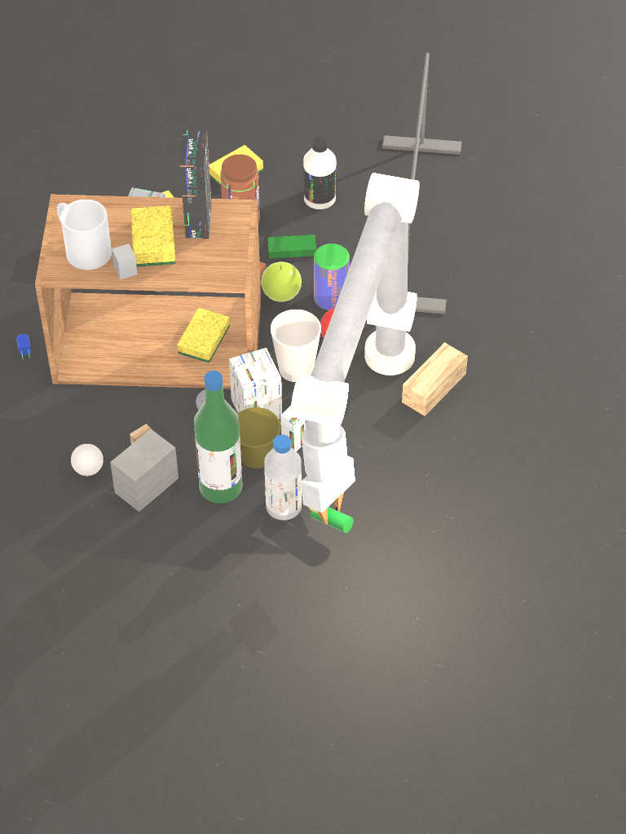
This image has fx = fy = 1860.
Let me know the depth of the box at pixel x=144, y=470.
A: 1.86 m
B: 3.18 m
C: 1.09 m
D: 0.63 m
-> B
Where along the depth axis is the block at pixel x=124, y=261, counting from the camera?
A: 5.65 m
B: 3.18 m
C: 10.06 m
-> B
How far is it from the bottle at pixel x=319, y=175 over to the block at pixel x=124, y=261?
A: 0.59 m
B: 1.02 m
C: 0.34 m
-> A
Estimate the camera's range to the bottle at pixel x=319, y=175.
A: 3.62 m
B: 2.36 m
-> A
the depth at the spot at x=114, y=323?
A: 3.49 m
B: 5.27 m
C: 2.31 m
D: 1.53 m
-> A
What's the straight distance from the box at pixel x=144, y=470 over to the can at pixel x=329, y=274?
A: 0.55 m
B: 0.25 m
C: 1.17 m
D: 2.52 m
-> A
